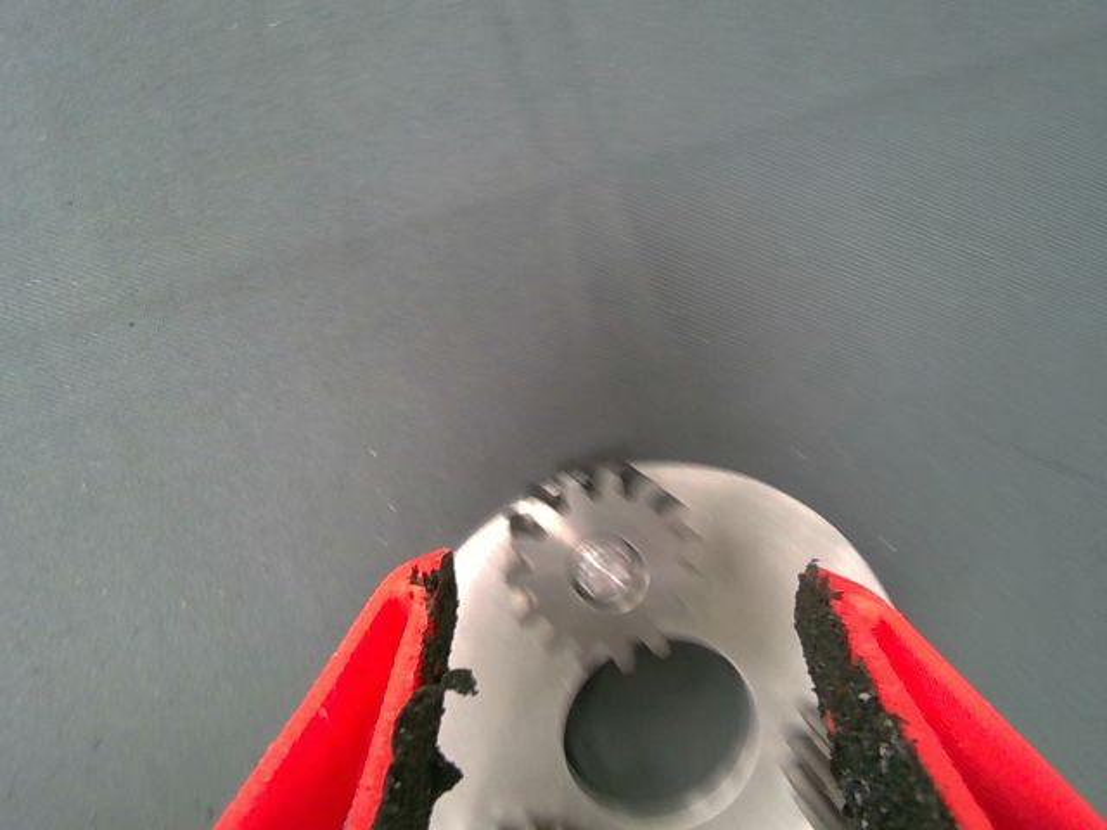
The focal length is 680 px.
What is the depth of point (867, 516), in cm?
18.6
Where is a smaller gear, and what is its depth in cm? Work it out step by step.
Pixel: (606, 545)
Edges: (510, 522), (686, 594)
Apparent size = sqrt((686 - 510)**2 + (594 - 522)**2) = 190 px
Physical size ~ 4.7 cm
Depth = focal length * physical size / apparent size = 680 * 4.7 / 190 = 16.8 cm
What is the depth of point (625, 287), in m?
0.17
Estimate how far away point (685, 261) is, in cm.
17.5
